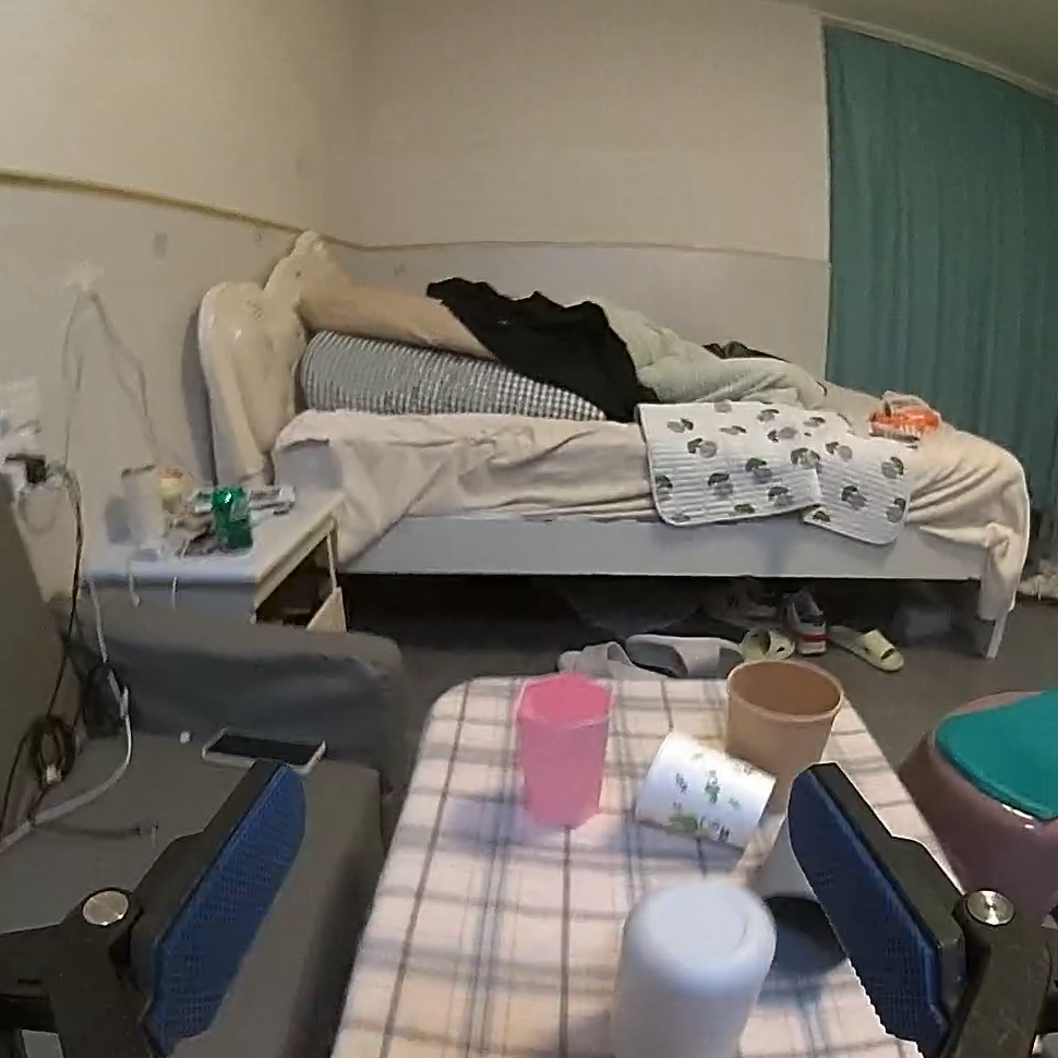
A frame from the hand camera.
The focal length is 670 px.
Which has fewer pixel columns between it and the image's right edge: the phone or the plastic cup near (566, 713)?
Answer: the plastic cup
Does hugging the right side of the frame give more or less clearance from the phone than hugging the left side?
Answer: more
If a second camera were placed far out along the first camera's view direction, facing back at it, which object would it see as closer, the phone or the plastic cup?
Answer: the phone
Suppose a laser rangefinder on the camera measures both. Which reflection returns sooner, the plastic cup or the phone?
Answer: the plastic cup
